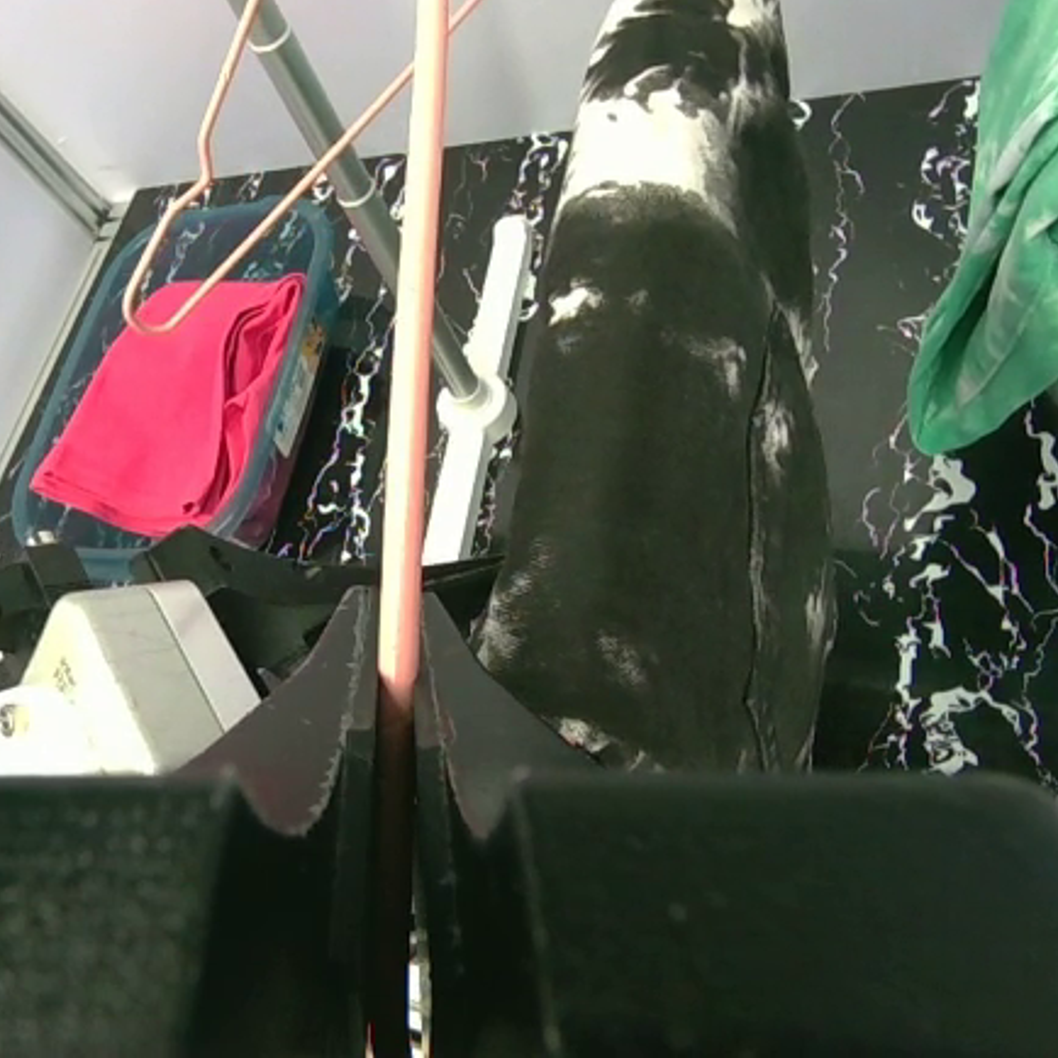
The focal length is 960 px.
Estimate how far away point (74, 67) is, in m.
0.962
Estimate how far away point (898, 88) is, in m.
0.750
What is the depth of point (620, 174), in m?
0.249
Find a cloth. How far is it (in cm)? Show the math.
Position in the image: (147, 459)
Endpoints: (111, 522), (253, 283)
Size in pixels = sqrt((253 - 111)^2 + (522 - 283)^2) = 278 px
Real size ≈ 24.1 cm
Depth = focal length * real size / size in pixels = 960 * 24.1 / 278 = 83.2 cm
